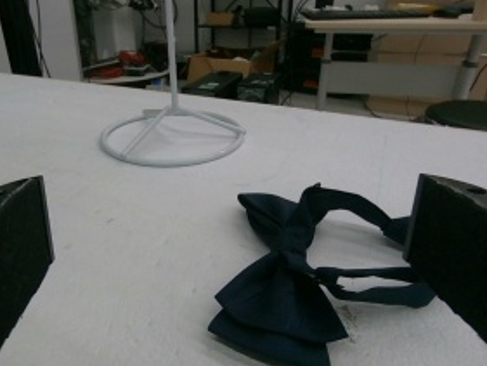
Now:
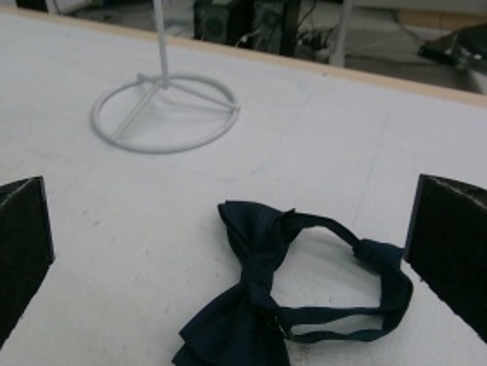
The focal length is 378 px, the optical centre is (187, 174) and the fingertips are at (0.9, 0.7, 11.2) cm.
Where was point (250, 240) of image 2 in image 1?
[277, 216]
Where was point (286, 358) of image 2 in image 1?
[336, 316]
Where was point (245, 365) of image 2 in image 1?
[293, 324]
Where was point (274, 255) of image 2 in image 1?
[304, 231]
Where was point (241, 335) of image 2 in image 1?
[283, 297]
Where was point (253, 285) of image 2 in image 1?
[287, 253]
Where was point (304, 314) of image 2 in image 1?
[347, 271]
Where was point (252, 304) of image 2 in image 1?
[290, 267]
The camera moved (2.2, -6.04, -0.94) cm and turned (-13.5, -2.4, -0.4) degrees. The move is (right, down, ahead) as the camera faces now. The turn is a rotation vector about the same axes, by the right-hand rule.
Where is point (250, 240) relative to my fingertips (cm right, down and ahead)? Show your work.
Same point in image 1: (277, 216)
Lens distortion: small
With the camera's turn undone = (277, 216) rotated by (13.5, 2.4, 0.4) degrees = (294, 127)
Shift in y = 127 - 240 = -113 px
Pixels from centre = 127 - 174 = -47 px
Depth = (focal length * move down - pixels from centre * move ahead) / shift = (378 * (-6.04) - (-47) * (-0.94)) / (-113) = (-2283.12 - 44.18) / (-113) = -2327.3 / (-113) = 20.6 cm
Right of the camera = (x - centre x) * depth / focal length = (250 - 187) * 20.6 / 378 = 3.4 cm
Down from the camera = (y - centre y) * depth / focal length = (240 - 174) * 20.6 / 378 = 3.6 cm
From the fingertips = (right, down, depth) - fingertips = (3.4, 3.6, 20.6) - (0.9, 0.7, 11.2) = (2.5, 2.9, 9.4) cm
Between the fingers? no
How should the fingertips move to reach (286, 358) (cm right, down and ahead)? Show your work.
Same point in image 1: (336, 316)
Lens distortion: small
With the camera's turn undone = (336, 316) rotated by (13.5, 2.4, 0.4) degrees = (345, 224)
Shift in y = 224 - 358 = -134 px
Pixels from centre = 224 - 174 = 50 px
Depth = (focal length * move down - pixels from centre * move ahead) / shift = (378 * (-6.04) - 50 * (-0.94)) / (-134) = (-2283.12 - (-47)) / (-134) = -2236.12 / (-134) = 16.7 cm
Right of the camera = (x - centre x) * depth / focal length = (286 - 187) * 16.7 / 378 = 4.4 cm
Down from the camera = (y - centre y) * depth / focal length = (358 - 174) * 16.7 / 378 = 8.1 cm
From the fingertips = (right, down, depth) - fingertips = (4.4, 8.1, 16.7) - (0.9, 0.7, 11.2) = (3.5, 7.4, 5.5) cm
Between the fingers? no
